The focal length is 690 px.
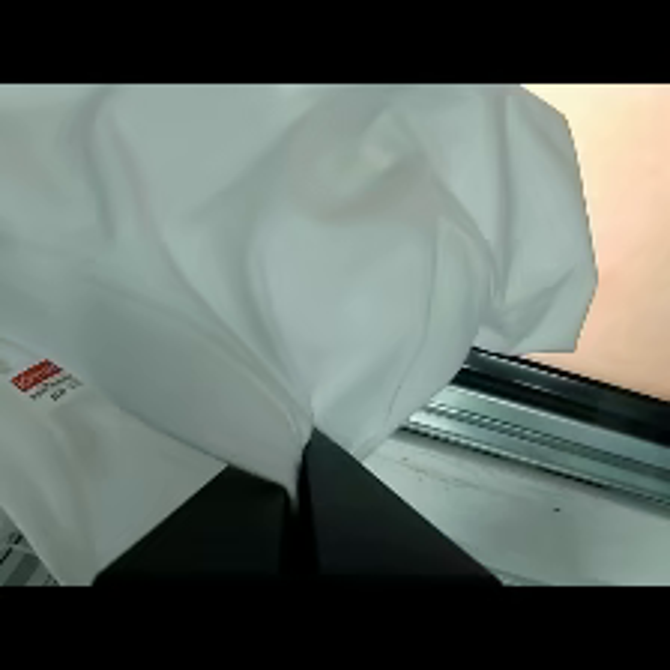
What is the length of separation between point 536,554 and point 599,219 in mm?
217

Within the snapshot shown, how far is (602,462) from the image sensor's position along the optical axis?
42.4cm

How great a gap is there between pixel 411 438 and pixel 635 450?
13.5 cm

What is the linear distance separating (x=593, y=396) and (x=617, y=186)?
0.122 meters

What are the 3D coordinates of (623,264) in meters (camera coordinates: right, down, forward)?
(0.183, -0.059, 0.378)

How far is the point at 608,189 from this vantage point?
14.31 inches

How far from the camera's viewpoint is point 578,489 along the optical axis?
431mm

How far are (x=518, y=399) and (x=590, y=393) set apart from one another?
4.2 centimetres

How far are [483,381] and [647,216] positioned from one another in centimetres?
12.4

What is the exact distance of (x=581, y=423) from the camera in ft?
1.366

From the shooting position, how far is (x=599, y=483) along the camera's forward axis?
428 mm

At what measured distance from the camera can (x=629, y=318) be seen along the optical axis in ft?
1.278

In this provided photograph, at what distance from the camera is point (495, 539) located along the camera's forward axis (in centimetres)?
44.8

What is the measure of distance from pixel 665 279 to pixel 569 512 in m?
0.154

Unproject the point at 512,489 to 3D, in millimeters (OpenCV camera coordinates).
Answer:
(141, 74, 435)

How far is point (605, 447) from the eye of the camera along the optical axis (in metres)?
0.420

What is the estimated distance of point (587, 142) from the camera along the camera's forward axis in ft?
1.169

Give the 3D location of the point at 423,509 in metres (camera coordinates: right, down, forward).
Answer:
(0.086, 0.090, 0.445)
